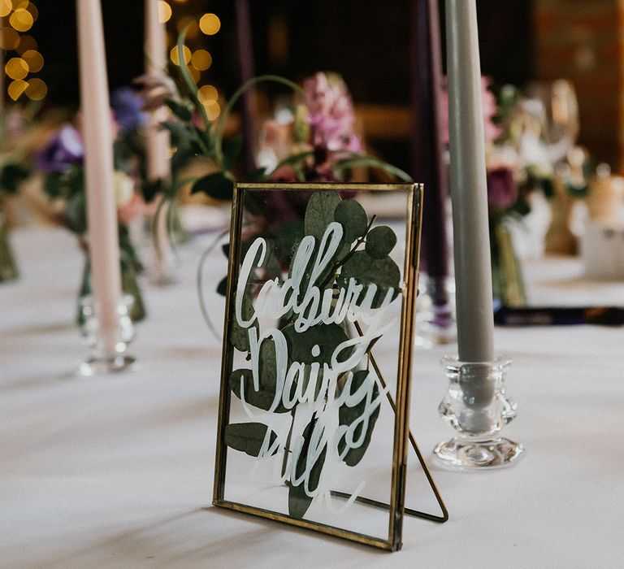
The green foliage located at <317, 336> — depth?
Roughly 67.3 centimeters.

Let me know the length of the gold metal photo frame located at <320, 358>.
Roughly 17.9 centimeters.

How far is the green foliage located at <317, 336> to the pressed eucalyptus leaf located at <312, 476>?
Roughly 7.1 centimeters.

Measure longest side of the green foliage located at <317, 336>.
Roughly 16.5 centimeters.

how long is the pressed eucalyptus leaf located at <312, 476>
Roughly 5.2 centimeters.

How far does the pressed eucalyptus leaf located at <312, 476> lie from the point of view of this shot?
Roughly 66.2 centimeters.

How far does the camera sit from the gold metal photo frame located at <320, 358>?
Roughly 67.2 centimeters.

